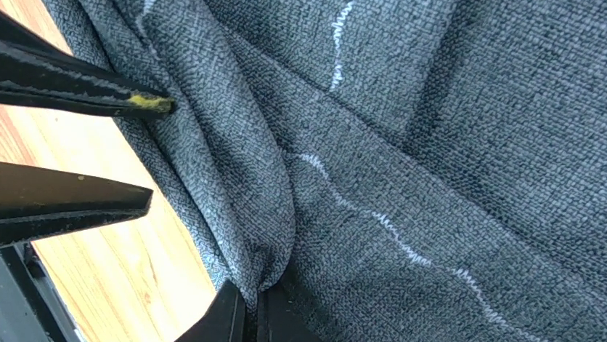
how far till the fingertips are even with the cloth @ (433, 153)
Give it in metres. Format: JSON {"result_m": 0.005}
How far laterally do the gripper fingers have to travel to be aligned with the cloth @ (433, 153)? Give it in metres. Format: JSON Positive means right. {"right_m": 0.045}
